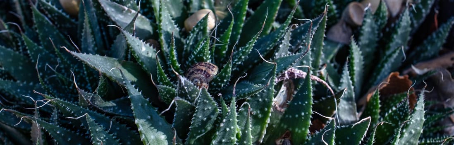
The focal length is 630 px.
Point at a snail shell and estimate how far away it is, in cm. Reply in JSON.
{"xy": [202, 73], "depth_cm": 47.2}
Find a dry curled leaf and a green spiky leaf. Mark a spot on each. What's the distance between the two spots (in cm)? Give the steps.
Dry curled leaf: at (301, 75), depth ≈ 50.7 cm
Green spiky leaf: at (347, 99), depth ≈ 53.4 cm
Difference across the image ≈ 4.7 cm
Depth difference = 53.4 - 50.7 = 2.7 cm
Straight-line distance = √(difference across the image² + depth difference²) = √(4.7² + 2.7²) = 5.4 cm
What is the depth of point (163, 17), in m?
0.508
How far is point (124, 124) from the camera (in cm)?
48.6
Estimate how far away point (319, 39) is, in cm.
54.1
